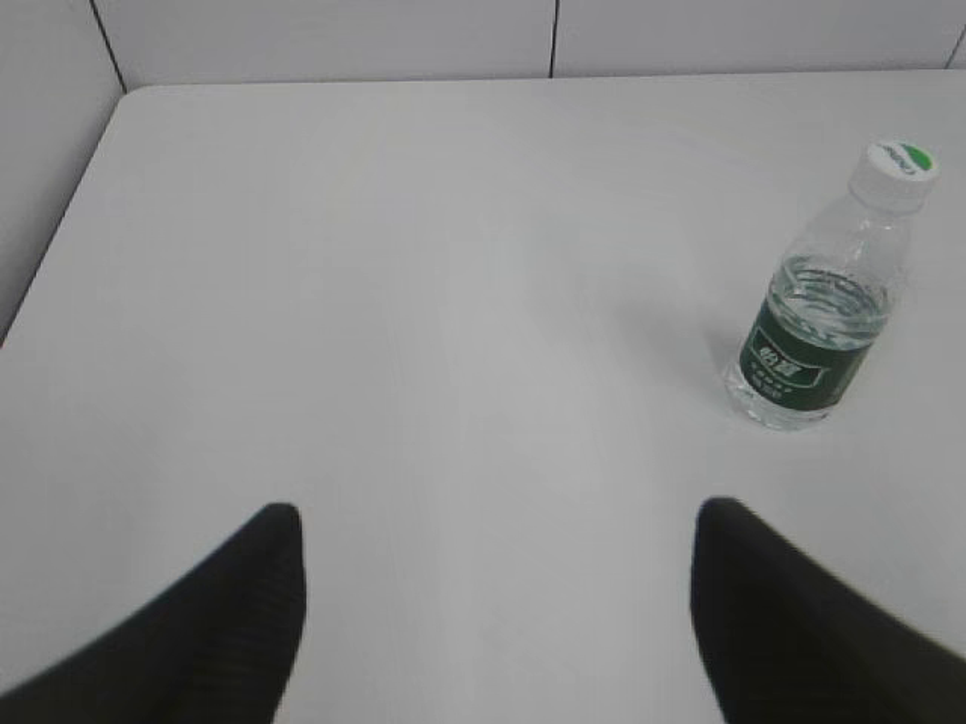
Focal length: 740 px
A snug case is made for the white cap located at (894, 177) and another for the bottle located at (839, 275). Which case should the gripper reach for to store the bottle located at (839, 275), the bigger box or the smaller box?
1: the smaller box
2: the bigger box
2
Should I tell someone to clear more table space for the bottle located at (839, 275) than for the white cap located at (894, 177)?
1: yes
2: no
1
